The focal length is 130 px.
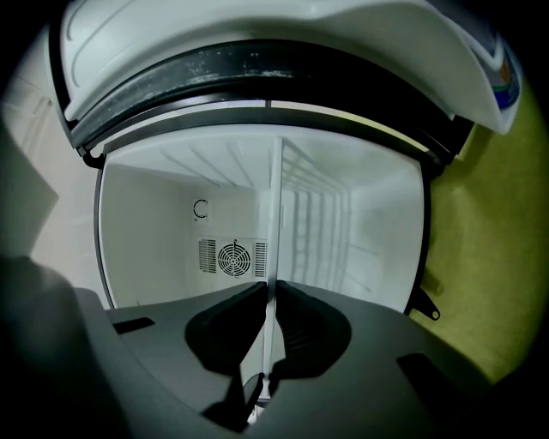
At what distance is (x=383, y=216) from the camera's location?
160mm

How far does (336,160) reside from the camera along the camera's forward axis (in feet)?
0.44

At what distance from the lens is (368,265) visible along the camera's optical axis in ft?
0.60

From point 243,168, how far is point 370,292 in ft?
0.91

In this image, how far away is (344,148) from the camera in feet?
0.35

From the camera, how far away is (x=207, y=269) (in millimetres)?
304

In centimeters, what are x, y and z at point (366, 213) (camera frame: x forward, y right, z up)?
(19.4, 16.1, 0.8)

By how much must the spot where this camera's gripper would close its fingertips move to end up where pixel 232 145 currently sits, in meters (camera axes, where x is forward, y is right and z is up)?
(0.004, -0.032, 0.122)

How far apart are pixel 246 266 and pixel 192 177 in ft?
0.75

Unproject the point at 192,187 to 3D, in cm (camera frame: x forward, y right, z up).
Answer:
(28.4, -19.8, 7.5)

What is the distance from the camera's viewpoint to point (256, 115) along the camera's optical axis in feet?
0.30

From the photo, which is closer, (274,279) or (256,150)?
(274,279)

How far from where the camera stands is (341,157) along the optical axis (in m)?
0.13

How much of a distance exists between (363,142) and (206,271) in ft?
1.30

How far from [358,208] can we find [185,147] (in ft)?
0.92

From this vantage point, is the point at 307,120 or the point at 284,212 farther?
the point at 284,212

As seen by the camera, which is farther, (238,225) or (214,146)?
(238,225)

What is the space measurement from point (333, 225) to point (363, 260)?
11.6cm

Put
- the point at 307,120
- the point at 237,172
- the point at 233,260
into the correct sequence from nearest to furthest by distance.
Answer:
the point at 307,120, the point at 237,172, the point at 233,260

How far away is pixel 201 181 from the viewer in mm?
224

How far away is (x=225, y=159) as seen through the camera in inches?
5.64

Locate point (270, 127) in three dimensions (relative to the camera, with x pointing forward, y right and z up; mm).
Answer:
(96, -2, 76)

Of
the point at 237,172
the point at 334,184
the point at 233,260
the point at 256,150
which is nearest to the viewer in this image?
the point at 256,150

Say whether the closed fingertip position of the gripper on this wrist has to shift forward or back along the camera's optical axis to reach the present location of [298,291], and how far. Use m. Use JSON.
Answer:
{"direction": "back", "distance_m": 0.022}

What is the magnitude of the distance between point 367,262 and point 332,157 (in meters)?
0.18

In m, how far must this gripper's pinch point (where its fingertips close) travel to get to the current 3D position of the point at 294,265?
0.22

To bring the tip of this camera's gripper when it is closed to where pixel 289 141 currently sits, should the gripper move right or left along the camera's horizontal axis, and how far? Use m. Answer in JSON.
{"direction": "right", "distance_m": 0.021}
